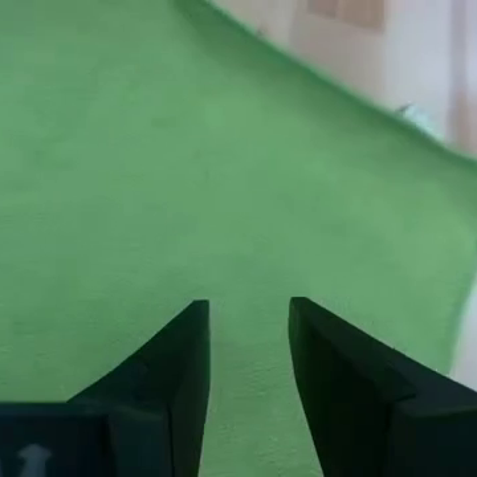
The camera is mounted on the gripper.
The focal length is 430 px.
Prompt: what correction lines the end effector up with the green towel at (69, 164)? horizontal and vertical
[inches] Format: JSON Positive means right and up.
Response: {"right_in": -2.2, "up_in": 1.2}

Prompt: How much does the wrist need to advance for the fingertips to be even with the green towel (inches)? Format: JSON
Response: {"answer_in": 1.8}

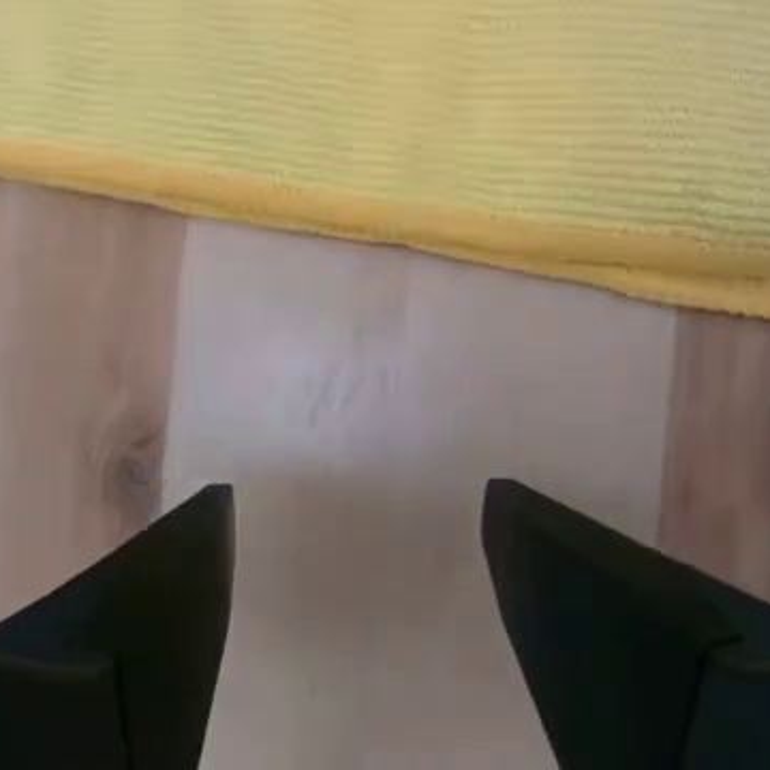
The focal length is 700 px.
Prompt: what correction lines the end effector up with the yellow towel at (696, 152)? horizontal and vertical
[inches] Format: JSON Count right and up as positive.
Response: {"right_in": 2.0, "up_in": 2.1}

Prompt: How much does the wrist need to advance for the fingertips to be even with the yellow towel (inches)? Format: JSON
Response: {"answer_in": 0.5}

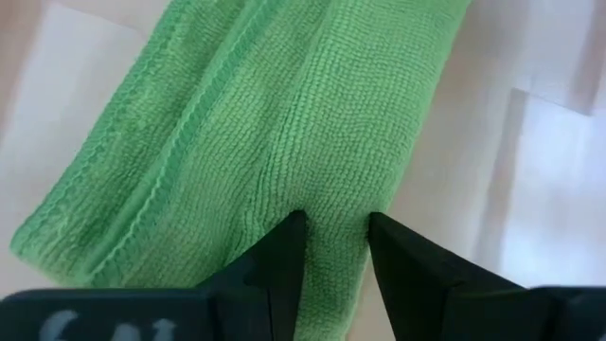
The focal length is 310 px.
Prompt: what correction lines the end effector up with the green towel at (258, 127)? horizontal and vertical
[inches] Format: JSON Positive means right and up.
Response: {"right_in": -1.1, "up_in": 1.3}

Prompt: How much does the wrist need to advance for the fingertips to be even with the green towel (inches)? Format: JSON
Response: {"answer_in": 0.4}

